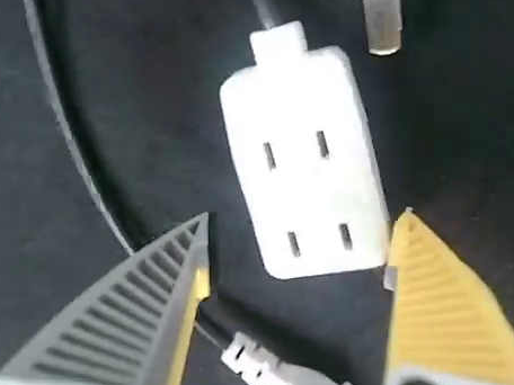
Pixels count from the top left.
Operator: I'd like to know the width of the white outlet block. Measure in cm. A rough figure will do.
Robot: 3
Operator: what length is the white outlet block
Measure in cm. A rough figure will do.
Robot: 6
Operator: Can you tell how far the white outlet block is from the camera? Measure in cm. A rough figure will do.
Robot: 11
